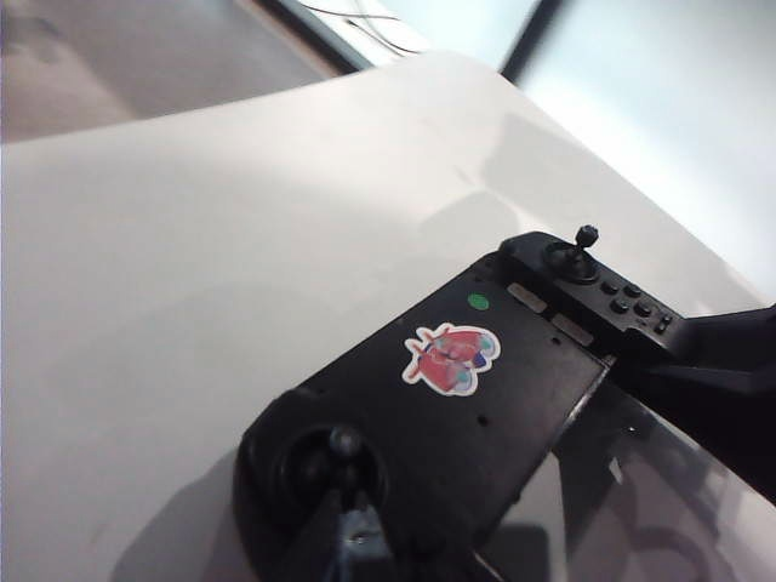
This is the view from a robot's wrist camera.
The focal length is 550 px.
[request] Is the green light on the gripper's right or left side?
[reply] Right.
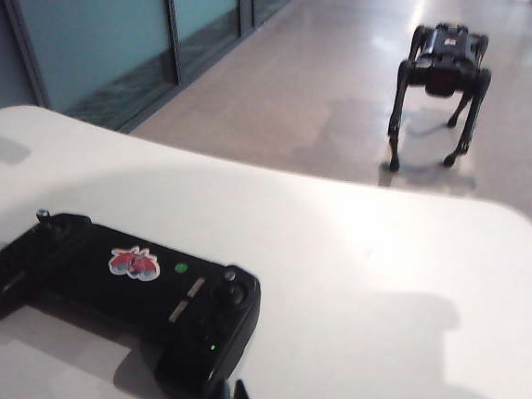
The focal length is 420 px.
[request] Is the reddish sticker @ (138, 263) on the gripper's right or left side?
[reply] Left.
